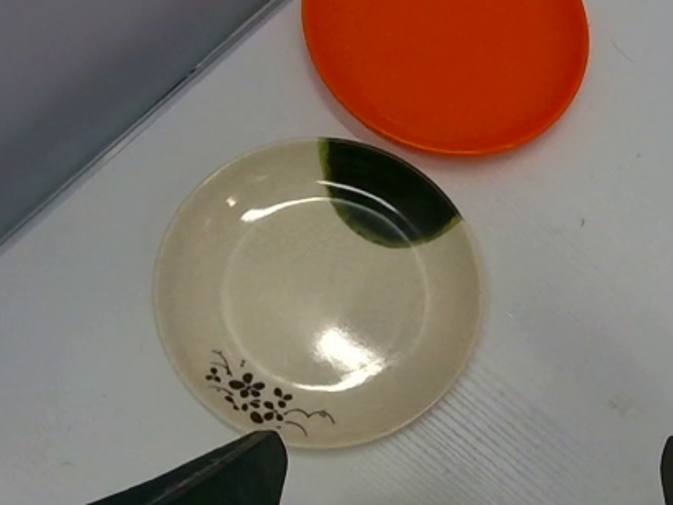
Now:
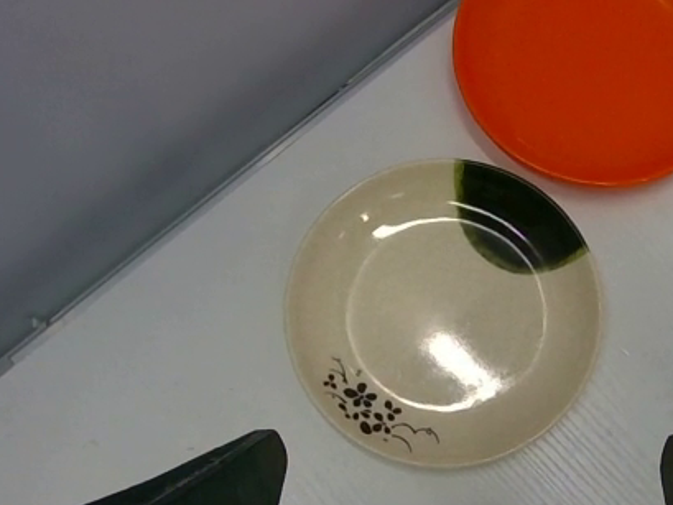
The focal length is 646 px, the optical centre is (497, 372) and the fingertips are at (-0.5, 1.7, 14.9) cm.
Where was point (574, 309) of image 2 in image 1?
[455, 278]
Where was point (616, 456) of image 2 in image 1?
[511, 416]
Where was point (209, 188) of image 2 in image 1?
[53, 186]
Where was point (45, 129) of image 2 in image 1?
out of view
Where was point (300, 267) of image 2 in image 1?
[166, 259]
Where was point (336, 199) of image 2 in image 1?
[197, 187]
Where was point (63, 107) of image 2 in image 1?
out of view
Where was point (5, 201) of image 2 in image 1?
out of view
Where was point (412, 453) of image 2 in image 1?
[307, 436]
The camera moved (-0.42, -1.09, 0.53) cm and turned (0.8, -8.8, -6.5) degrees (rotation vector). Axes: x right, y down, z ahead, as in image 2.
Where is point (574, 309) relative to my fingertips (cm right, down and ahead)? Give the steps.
In image 1: (455, 278)
Lens distortion: small
Without the rotation = (455, 278) rotated by (-0.8, 8.8, 6.5) degrees = (565, 288)
Shift in y = 288 - 309 = -21 px
Pixels from centre = 288 - 372 = -84 px
Depth = (focal length · move down - pixels from centre · move ahead) / shift = (646 · (-1.09) - (-84) · 0.53) / (-21) = (-704.14 - (-44.52)) / (-21) = -659.62 / (-21) = 31.4 cm
Right of the camera = (x - centre x) · depth / focal length = (574 - 497) · 31.4 / 646 = 3.7 cm
Down from the camera = (y - centre y) · depth / focal length = (309 - 372) · 31.4 / 646 = -3.1 cm
From the fingertips = (right, down, depth) - fingertips = (3.7, -3.1, 31.4) - (-0.5, 1.7, 14.9) = (4.2, -4.8, 16.5) cm
Is that point where the fingertips would close? no
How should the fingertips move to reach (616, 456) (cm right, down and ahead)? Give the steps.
In image 1: (511, 416)
Lens distortion: small
Without the rotation = (511, 416) rotated by (-0.8, 8.8, 6.5) degrees = (606, 433)
Shift in y = 433 - 456 = -23 px
Pixels from centre = 433 - 372 = 61 px
Depth = (focal length · move down - pixels from centre · move ahead) / shift = (646 · (-1.09) - 61 · 0.53) / (-23) = (-704.14 - 32.33) / (-23) = -736.47 / (-23) = 32.0 cm
Right of the camera = (x - centre x) · depth / focal length = (616 - 497) · 32.0 / 646 = 5.9 cm
Down from the camera = (y - centre y) · depth / focal length = (456 - 372) · 32.0 / 646 = 4.2 cm
From the fingertips = (right, down, depth) - fingertips = (5.9, 4.2, 32.0) - (-0.5, 1.7, 14.9) = (6.4, 2.5, 17.1) cm
Is that point where the fingertips would close? no
